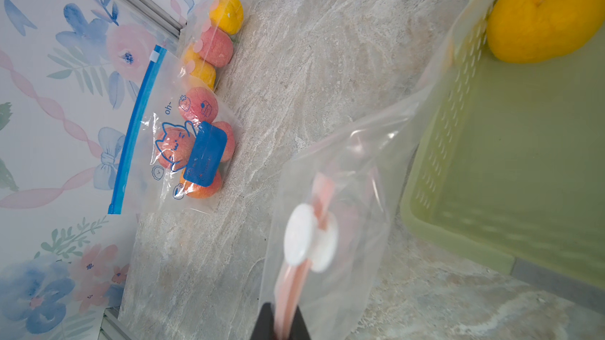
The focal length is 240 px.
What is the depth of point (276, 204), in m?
0.346
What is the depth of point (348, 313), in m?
0.264
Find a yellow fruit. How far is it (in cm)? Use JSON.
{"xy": [227, 15], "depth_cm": 44.9}
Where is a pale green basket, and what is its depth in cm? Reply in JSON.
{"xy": [524, 185], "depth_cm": 20.3}
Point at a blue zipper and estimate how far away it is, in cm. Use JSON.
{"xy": [155, 64], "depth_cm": 35.0}
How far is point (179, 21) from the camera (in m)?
0.697
